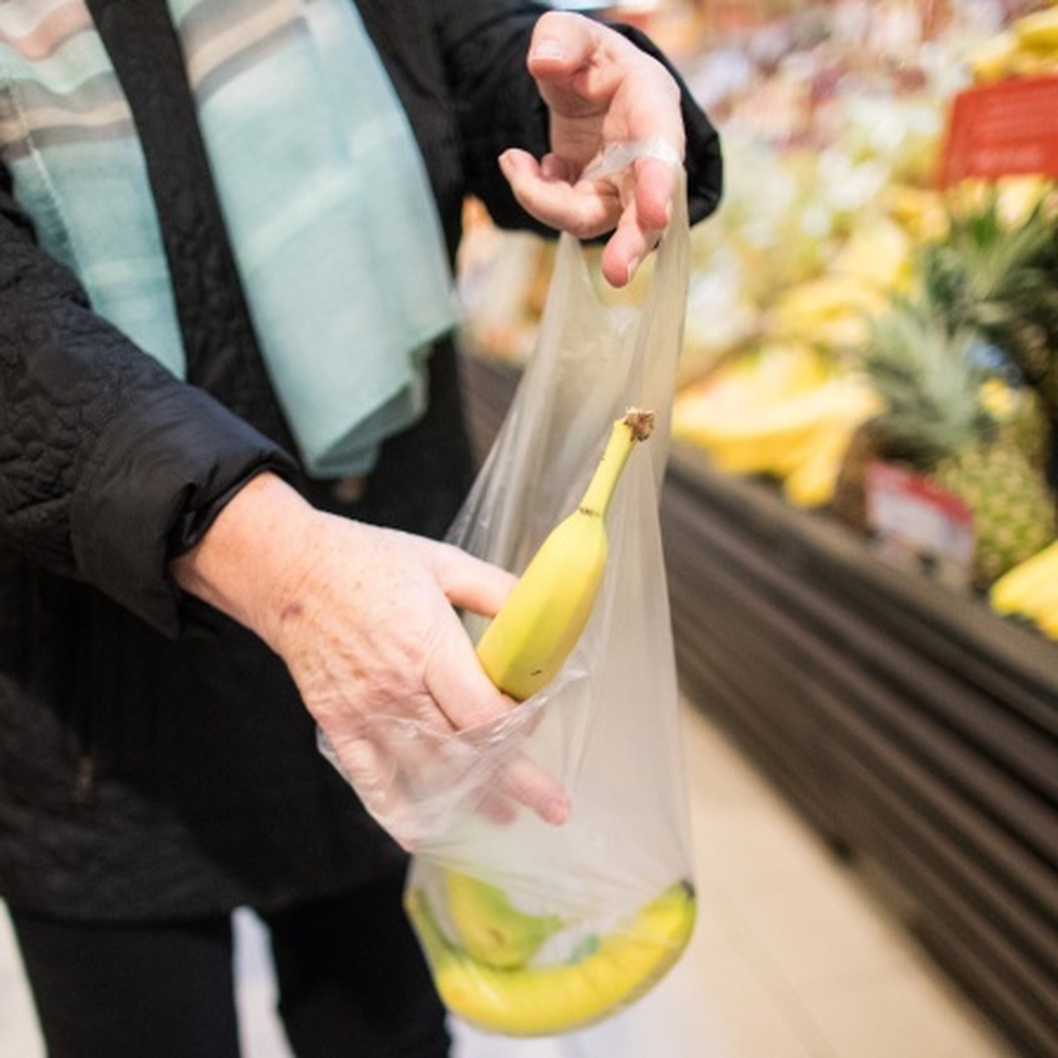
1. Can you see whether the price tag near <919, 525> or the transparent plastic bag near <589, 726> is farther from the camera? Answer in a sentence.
It's the price tag.
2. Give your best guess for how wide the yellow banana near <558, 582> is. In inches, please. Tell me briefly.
roughly 1.3 inches
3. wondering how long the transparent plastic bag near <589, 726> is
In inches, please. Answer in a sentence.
It's about 19.2 inches long.
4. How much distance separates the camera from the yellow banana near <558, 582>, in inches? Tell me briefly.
About 27.2 inches.
